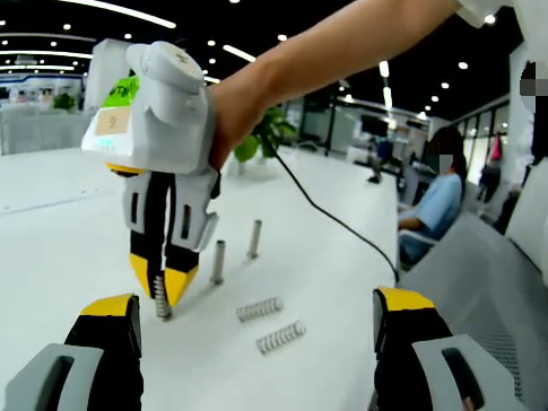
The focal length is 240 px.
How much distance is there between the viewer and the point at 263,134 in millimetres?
757

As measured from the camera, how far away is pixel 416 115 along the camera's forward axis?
4873 mm

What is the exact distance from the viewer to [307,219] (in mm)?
542

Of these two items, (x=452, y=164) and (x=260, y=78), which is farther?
(x=452, y=164)

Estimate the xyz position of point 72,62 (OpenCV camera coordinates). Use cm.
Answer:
(-490.8, -343.1, 350.7)

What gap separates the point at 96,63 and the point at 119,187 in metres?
5.455

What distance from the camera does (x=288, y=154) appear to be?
1566 millimetres

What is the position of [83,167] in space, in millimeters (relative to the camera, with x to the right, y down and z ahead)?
(-575, -102, 550)

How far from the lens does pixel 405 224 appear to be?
1082 mm

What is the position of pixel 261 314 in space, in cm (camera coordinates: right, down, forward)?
(-1.1, 12.0, 24.3)

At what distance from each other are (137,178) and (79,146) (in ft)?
3.269

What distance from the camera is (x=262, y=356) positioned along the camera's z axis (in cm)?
19.2

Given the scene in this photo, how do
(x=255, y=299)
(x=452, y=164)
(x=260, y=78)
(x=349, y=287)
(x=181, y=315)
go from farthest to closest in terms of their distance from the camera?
(x=452, y=164), (x=349, y=287), (x=255, y=299), (x=181, y=315), (x=260, y=78)

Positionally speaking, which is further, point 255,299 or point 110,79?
point 110,79

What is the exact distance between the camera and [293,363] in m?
0.190

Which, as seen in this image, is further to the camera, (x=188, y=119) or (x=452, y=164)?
(x=452, y=164)

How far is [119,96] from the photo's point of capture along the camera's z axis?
9.9 centimetres

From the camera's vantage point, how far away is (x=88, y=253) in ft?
0.822

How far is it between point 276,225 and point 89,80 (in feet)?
18.931

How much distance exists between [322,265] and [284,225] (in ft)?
0.480

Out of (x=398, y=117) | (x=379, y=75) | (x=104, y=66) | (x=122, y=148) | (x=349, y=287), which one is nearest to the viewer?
(x=122, y=148)

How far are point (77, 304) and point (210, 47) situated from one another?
19.364ft
